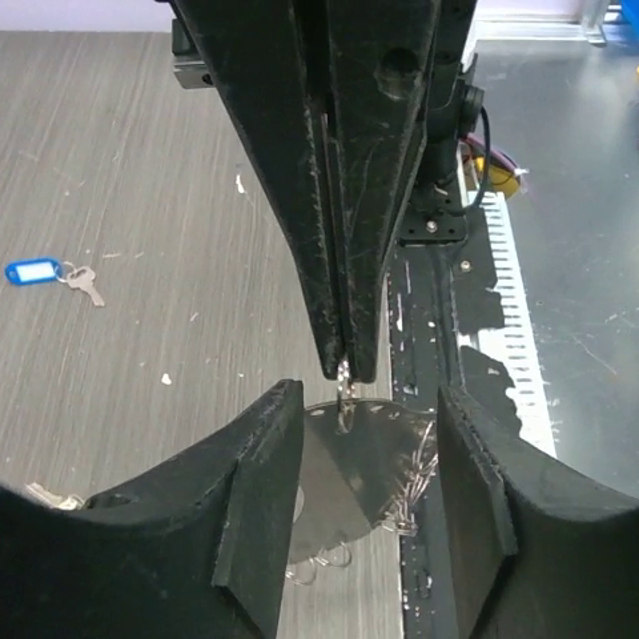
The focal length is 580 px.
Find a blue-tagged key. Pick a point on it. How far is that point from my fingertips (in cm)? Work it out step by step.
Where the fingertips would meet: pixel (366, 392), depth ≈ 14.9 cm
Blue-tagged key: pixel (29, 272), depth ≈ 53.2 cm
Ahead = object depth - fingertip depth = 53.2 - 14.9 = 38.3 cm
Right of the fingertips ≈ -32.0 cm
Down from the fingertips ≈ -6.6 cm
Distance = sqrt(ahead^2 + right^2 + down^2) = sqrt(38.3^2 + (-32.0)^2 + (-6.6)^2) = 50.3 cm
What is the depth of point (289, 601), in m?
0.399
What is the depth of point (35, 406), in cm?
46.9
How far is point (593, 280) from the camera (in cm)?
55.2
